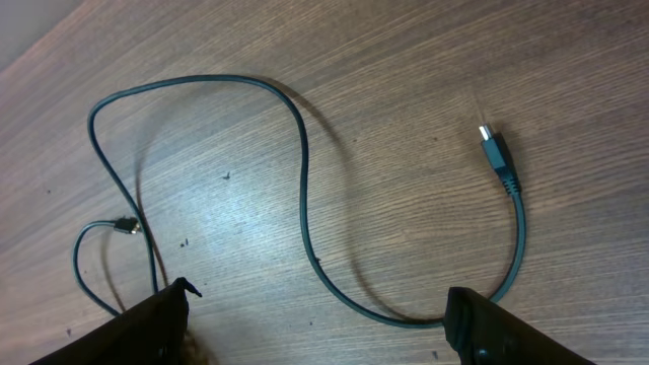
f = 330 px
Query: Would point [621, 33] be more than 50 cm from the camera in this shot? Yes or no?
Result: no
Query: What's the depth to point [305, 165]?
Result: approximately 28.7 cm
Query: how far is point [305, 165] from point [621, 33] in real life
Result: approximately 23.2 cm
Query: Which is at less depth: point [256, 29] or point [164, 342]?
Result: point [164, 342]
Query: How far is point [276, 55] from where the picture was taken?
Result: approximately 29.8 cm
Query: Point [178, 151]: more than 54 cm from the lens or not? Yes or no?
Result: no
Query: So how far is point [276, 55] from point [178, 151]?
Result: approximately 14.3 cm
